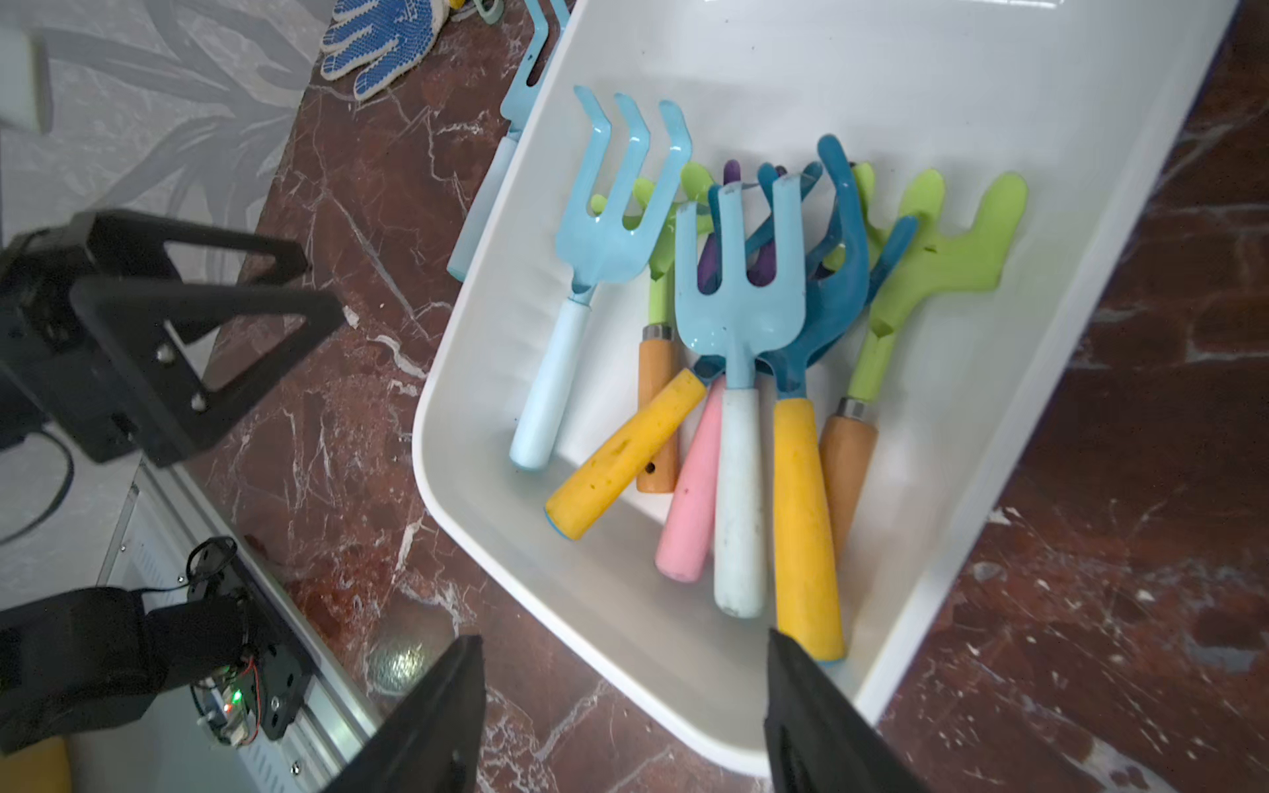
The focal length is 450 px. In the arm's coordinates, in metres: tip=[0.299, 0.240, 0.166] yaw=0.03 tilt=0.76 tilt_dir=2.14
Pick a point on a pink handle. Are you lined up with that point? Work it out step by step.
Pink handle: pixel (689, 521)
Going straight down, the gripper lands at: (742, 561)
Offset right in the picture: about -0.027 m
Offset up in the picture: about 0.015 m
Picture right, in the arm's axes = (cos(yaw), sin(yaw)) = (cos(0.03), sin(0.03)) = (1.000, 0.030)
Picture up, in the arm's axes = (-sin(yaw), cos(yaw)) = (-0.030, 1.000)
Move = offset right * picture right + offset up * picture up = -0.027 * (1.000, 0.030) + 0.015 * (-0.030, 1.000) = (-0.027, 0.014) m
Goal = tip + move = (0.299, 0.240) + (-0.027, 0.014) = (0.272, 0.254) m
Length of the move = sqrt((-0.027)^2 + 0.014^2) = 0.030 m
Lined up (within 0.02 m)? 0.030 >= 0.02, so no
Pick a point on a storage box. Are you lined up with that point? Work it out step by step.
Storage box: pixel (1051, 92)
Going straight down, the gripper lands at: (742, 561)
Offset right in the picture: about 0.140 m
Offset up in the picture: about 0.195 m
Picture right, in the arm's axes = (cos(yaw), sin(yaw)) = (cos(0.03), sin(0.03)) = (1.000, 0.030)
Picture up, in the arm's axes = (-sin(yaw), cos(yaw)) = (-0.030, 1.000)
Move = offset right * picture right + offset up * picture up = 0.140 * (1.000, 0.030) + 0.195 * (-0.030, 1.000) = (0.134, 0.199) m
Goal = tip + move = (0.299, 0.240) + (0.134, 0.199) = (0.433, 0.439) m
Length of the move = sqrt(0.134^2 + 0.199^2) = 0.240 m
Lined up (within 0.02 m)? 0.240 >= 0.02, so no
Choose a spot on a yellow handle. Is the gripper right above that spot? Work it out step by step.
Yellow handle: pixel (808, 609)
Going straight down, the gripper lands at: (742, 561)
Offset right in the picture: about 0.030 m
Offset up in the picture: about -0.013 m
Picture right, in the arm's axes = (cos(yaw), sin(yaw)) = (cos(0.03), sin(0.03)) = (1.000, 0.030)
Picture up, in the arm's axes = (-sin(yaw), cos(yaw)) = (-0.030, 1.000)
Move = offset right * picture right + offset up * picture up = 0.030 * (1.000, 0.030) + (-0.013) * (-0.030, 1.000) = (0.030, -0.012) m
Goal = tip + move = (0.299, 0.240) + (0.030, -0.012) = (0.329, 0.228) m
Length of the move = sqrt(0.030^2 + (-0.012)^2) = 0.032 m
Lined up (within 0.02 m)? 0.032 >= 0.02, so no
